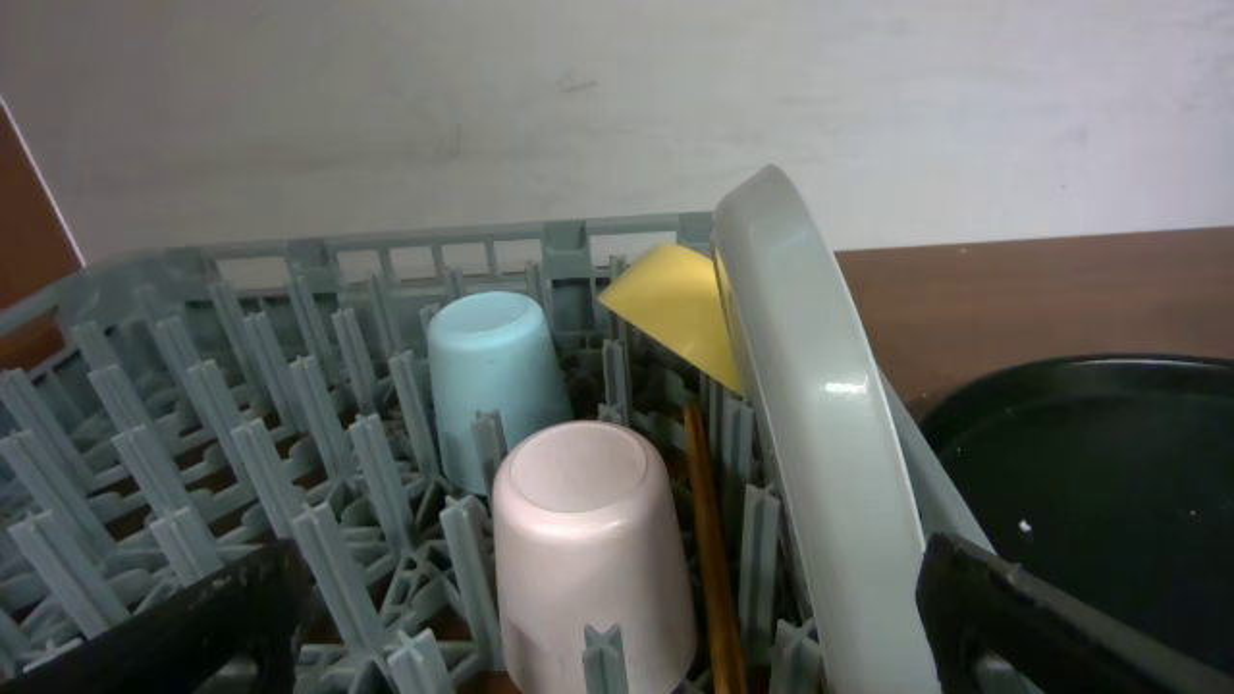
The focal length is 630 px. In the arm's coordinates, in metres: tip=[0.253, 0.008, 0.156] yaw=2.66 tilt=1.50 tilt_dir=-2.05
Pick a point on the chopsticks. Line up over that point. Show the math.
Chopsticks: pixel (710, 540)
Where the gripper would land: below the image
Gap right in the image ≈ 0.030 m
Gap up in the image ≈ 0.115 m
Image right, in the arm's axes = (cos(yaw), sin(yaw)) = (cos(2.66), sin(2.66)) = (-0.886, 0.463)
Image up, in the arm's axes = (-sin(yaw), cos(yaw)) = (-0.463, -0.886)
Move = gap right · image right + gap up · image up = 0.030 · (-0.886, 0.463) + 0.115 · (-0.463, -0.886) = (-0.080, -0.088) m
Target = tip + move = (0.253, 0.008) + (-0.080, -0.088) = (0.173, -0.080) m
Distance to move = √((-0.080)² + (-0.088)²) = 0.119 m
Lined up before moving (within 0.02 m)? 0.119 ≥ 0.02, so no
